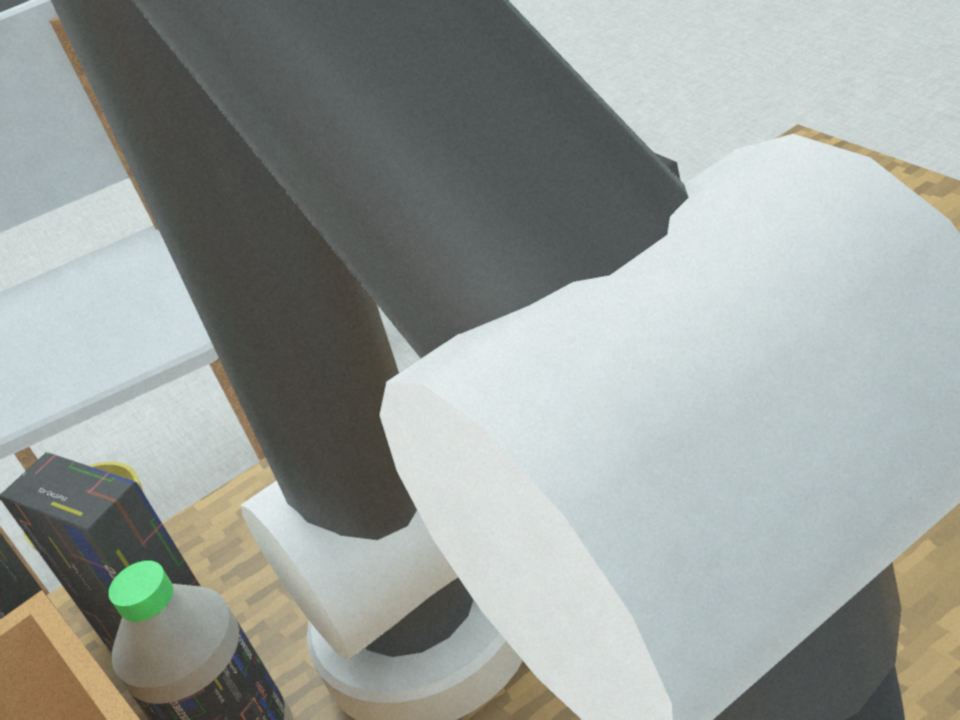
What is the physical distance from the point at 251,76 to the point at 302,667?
1.697ft

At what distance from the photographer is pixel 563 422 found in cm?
23.4

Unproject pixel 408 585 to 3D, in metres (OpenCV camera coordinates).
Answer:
(-0.038, 0.118, 0.636)

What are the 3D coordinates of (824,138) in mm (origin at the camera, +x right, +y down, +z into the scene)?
(300, -193, 1054)

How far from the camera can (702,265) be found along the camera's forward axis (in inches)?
10.04

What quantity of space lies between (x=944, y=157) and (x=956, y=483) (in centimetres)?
223.2

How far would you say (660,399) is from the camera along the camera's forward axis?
0.236 metres

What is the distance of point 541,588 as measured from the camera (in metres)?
0.261

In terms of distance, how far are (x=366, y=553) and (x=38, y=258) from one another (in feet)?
8.675

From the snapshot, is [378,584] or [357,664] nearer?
[378,584]

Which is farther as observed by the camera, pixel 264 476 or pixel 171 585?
pixel 264 476

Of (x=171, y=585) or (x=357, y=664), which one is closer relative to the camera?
(x=171, y=585)

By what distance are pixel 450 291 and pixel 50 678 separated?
43.4cm

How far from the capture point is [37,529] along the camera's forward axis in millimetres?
691

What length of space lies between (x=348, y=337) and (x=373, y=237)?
25.5cm

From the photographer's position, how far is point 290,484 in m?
0.600

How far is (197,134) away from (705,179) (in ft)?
0.746

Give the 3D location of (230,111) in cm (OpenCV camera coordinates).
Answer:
(-6.5, -6.5, 31.8)

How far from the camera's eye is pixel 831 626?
0.278 meters

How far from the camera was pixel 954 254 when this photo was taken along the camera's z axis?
259mm

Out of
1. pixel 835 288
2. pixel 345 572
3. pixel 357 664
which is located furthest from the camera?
pixel 357 664

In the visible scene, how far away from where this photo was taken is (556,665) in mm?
287

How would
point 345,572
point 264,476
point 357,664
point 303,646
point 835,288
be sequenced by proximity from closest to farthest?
point 835,288 → point 345,572 → point 357,664 → point 303,646 → point 264,476
